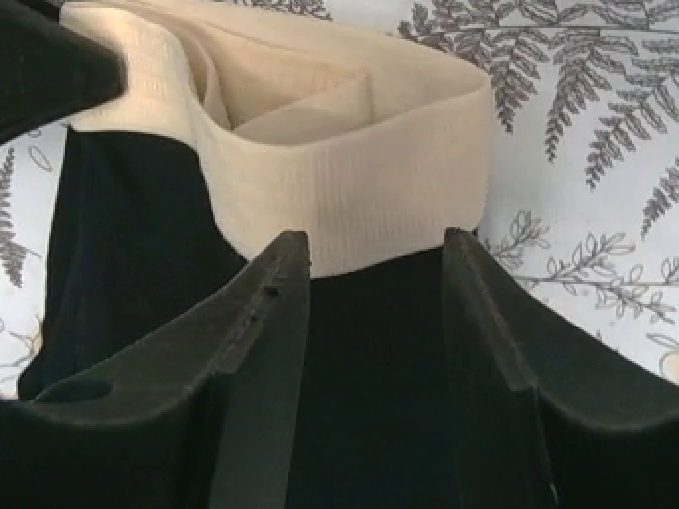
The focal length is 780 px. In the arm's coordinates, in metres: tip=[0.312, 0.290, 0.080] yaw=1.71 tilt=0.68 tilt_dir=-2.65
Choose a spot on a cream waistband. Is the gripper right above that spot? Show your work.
Cream waistband: at (344, 105)
Spot straight below the gripper: (416, 196)
Gap right in the picture ≈ -0.022 m
Gap up in the picture ≈ 0.018 m
Picture right, in the arm's axes = (cos(yaw), sin(yaw)) = (cos(1.71), sin(1.71)) = (-0.139, 0.990)
Picture up, in the arm's axes = (-sin(yaw), cos(yaw)) = (-0.990, -0.139)
Move = gap right * picture right + gap up * picture up = -0.022 * (-0.139, 0.990) + 0.018 * (-0.990, -0.139) = (-0.015, -0.024) m
Goal = tip + move = (0.312, 0.290) + (-0.015, -0.024) = (0.297, 0.266) m
Distance to move = sqrt((-0.015)^2 + (-0.024)^2) = 0.028 m
Lined up (within 0.02 m)? 0.028 >= 0.02, so no
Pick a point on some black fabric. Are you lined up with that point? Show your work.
Black fabric: at (137, 249)
Spot straight below the gripper: (416, 196)
Gap right in the picture ≈ -0.089 m
Gap up in the picture ≈ -0.030 m
Picture right, in the arm's axes = (cos(yaw), sin(yaw)) = (cos(1.71), sin(1.71)) = (-0.139, 0.990)
Picture up, in the arm's axes = (-sin(yaw), cos(yaw)) = (-0.990, -0.139)
Move = gap right * picture right + gap up * picture up = -0.089 * (-0.139, 0.990) + (-0.030) * (-0.990, -0.139) = (0.042, -0.084) m
Goal = tip + move = (0.312, 0.290) + (0.042, -0.084) = (0.354, 0.206) m
Distance to move = sqrt(0.042^2 + (-0.084)^2) = 0.094 m
Lined up (within 0.02 m)? 0.094 >= 0.02, so no
